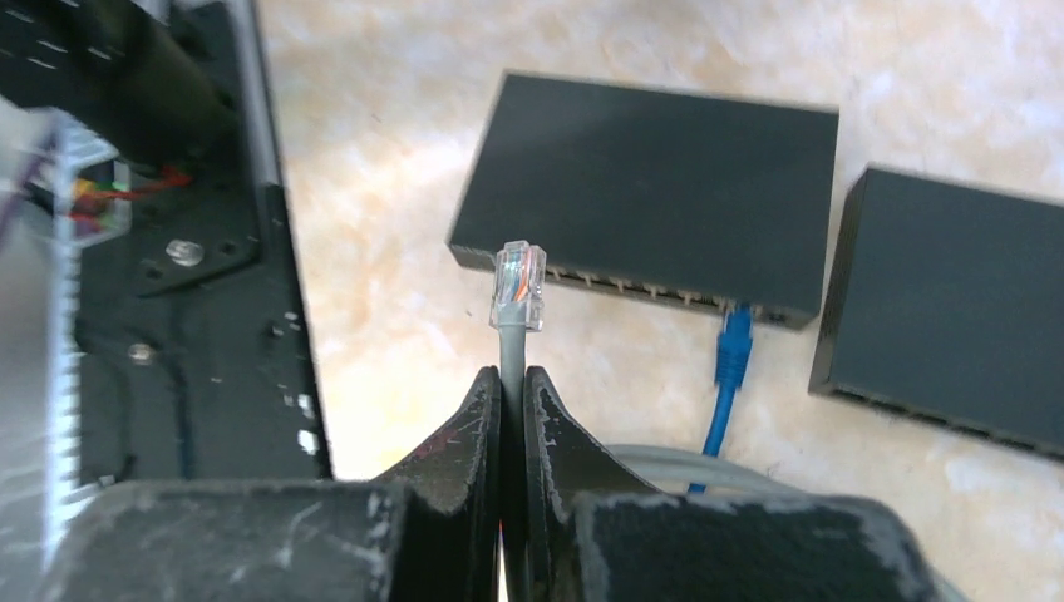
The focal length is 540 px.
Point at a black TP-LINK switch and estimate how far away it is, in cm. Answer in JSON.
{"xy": [663, 187], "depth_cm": 24.0}
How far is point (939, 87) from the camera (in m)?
0.267
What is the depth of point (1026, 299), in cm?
20.3
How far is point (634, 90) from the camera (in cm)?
26.0
